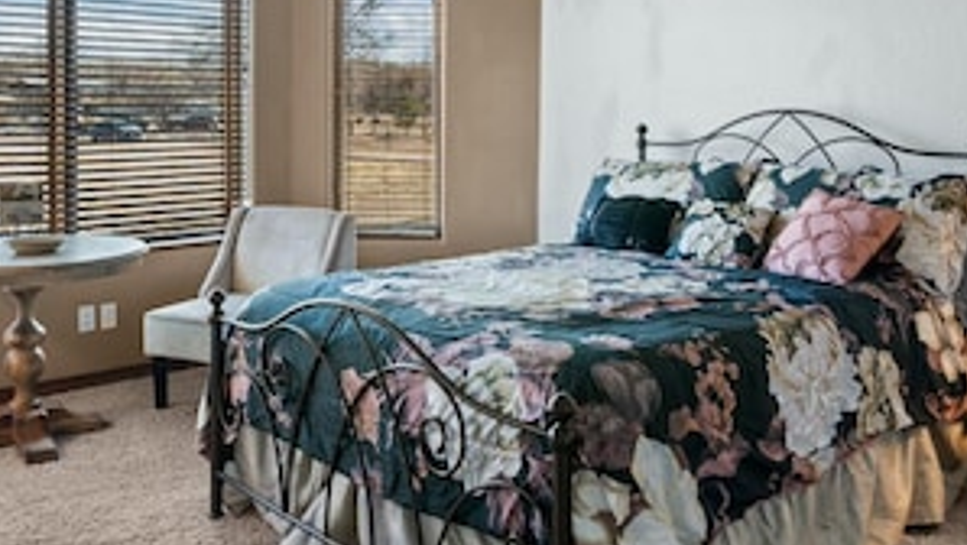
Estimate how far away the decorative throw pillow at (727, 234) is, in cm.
385.4
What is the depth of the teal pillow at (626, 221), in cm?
418.4
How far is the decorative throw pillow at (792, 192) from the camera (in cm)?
395.1
